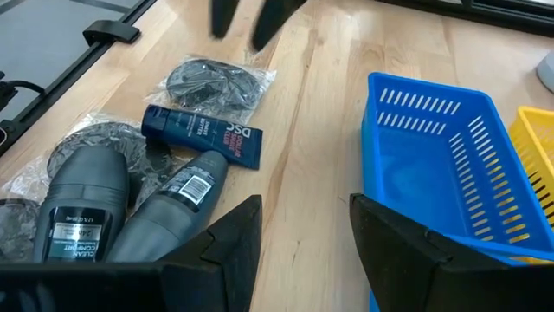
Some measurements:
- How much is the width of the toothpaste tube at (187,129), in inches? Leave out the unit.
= 1.2
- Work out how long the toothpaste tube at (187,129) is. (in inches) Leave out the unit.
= 4.0
